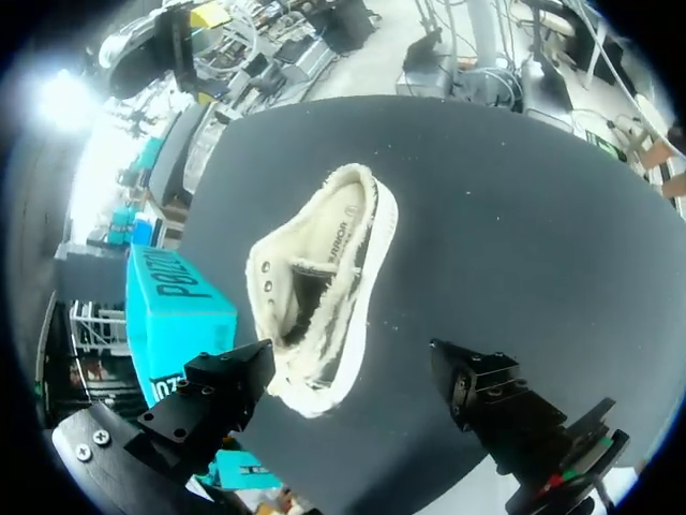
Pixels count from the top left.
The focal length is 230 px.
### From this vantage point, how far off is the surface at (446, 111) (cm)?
21.2cm.

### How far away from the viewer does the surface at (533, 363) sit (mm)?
144mm.

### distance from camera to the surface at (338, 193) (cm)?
22.0cm.

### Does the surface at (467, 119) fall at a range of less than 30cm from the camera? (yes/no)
Yes.

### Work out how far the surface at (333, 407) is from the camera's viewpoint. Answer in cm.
23.5cm.

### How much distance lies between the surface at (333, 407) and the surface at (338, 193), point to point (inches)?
9.6in.

